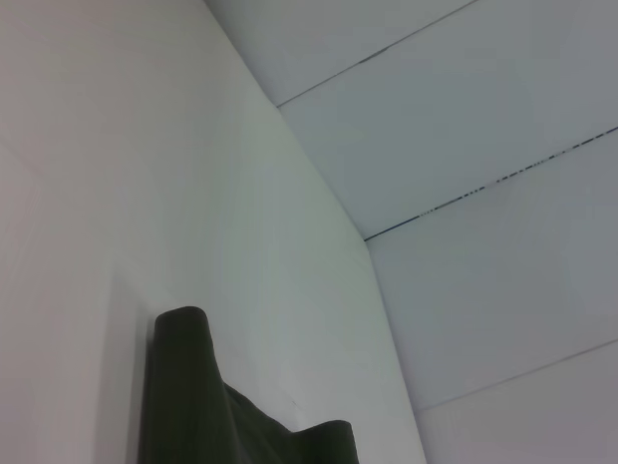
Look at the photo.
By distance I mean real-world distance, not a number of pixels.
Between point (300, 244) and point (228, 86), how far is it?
22.2 centimeters
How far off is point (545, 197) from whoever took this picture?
109.2 centimeters
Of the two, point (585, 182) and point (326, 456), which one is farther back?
Point (585, 182)
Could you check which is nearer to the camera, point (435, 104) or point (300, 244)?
Point (300, 244)
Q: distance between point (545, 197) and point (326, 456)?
78.7 centimeters
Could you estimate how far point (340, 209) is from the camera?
113.9 centimeters
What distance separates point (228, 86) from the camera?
77.6 centimeters
